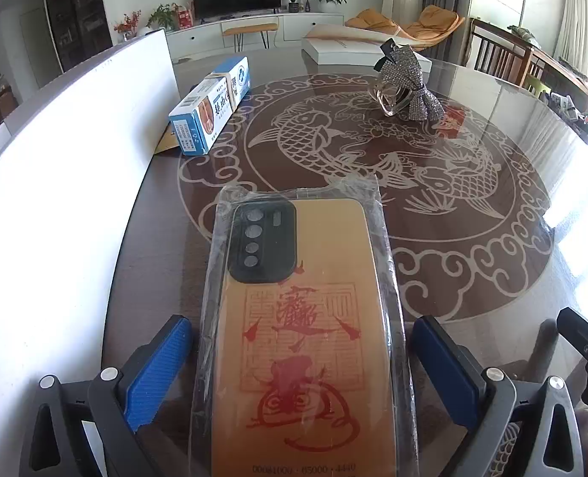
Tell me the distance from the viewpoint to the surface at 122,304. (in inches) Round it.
It's roughly 5 inches from the lens.
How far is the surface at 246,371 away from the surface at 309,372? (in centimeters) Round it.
Looks like 2 centimeters.
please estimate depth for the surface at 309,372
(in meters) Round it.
Roughly 0.08 meters.
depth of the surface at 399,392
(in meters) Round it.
The depth is 0.08 meters.
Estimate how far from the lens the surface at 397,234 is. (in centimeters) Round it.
It's 15 centimeters away.
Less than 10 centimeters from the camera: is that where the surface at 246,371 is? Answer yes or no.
yes
